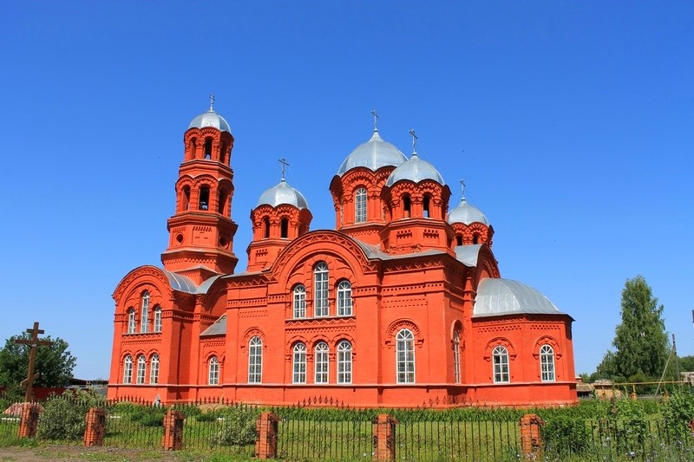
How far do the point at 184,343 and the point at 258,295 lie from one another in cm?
489

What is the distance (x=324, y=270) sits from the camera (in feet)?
74.3

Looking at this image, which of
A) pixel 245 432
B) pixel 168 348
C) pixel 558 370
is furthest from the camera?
pixel 168 348

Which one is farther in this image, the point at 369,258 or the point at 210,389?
the point at 210,389

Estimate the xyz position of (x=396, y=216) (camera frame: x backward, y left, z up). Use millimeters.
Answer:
(-23469, -1899, 561)

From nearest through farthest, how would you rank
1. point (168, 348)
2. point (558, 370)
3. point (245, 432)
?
1. point (245, 432)
2. point (558, 370)
3. point (168, 348)

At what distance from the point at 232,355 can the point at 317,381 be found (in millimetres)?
4025

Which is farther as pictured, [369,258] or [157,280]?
[157,280]

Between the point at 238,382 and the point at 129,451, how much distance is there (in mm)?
10970

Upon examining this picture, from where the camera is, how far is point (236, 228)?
99.5ft

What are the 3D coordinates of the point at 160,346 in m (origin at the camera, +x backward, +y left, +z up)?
(-26.12, 7.92, -4.89)

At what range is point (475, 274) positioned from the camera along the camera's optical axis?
2338cm

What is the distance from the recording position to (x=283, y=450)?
1195cm

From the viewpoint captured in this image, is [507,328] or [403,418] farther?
[507,328]

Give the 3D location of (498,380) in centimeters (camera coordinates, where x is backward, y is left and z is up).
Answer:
(-2147, -527, -523)

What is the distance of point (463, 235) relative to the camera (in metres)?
31.9

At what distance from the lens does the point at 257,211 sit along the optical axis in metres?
28.9

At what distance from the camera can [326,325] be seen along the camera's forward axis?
2209 cm

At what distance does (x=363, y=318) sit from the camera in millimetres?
21344

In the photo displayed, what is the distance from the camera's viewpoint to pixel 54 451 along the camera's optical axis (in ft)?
41.3

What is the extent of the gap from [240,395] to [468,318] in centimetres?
898

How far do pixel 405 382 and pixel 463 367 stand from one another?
2479 mm

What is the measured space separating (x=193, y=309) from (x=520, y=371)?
557 inches
